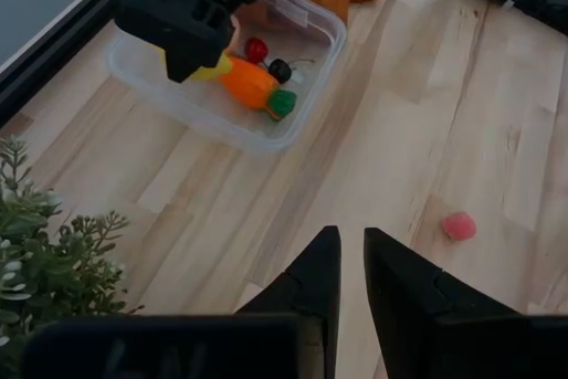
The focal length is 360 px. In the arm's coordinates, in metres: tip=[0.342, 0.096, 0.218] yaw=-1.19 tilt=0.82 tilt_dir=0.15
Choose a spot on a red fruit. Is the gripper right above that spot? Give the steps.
Red fruit: pixel (459, 224)
Spot straight below the gripper: (271, 318)
Gap right in the image ≈ 0.186 m
Gap up in the image ≈ 0.094 m
Image right, in the arm's axes = (cos(yaw), sin(yaw)) = (cos(-1.19), sin(-1.19)) = (0.372, -0.928)
Image up, in the arm's axes = (-sin(yaw), cos(yaw)) = (0.928, 0.372)
Move = gap right × image right + gap up × image up = 0.186 × (0.372, -0.928) + 0.094 × (0.928, 0.372) = (0.156, -0.138) m
New position = tip + move = (0.342, 0.096) + (0.156, -0.138) = (0.498, -0.042) m
Length of the move = √(0.156² + (-0.138)²) = 0.208 m
Lined up (within 0.02 m)? 0.208 ≥ 0.02, so no
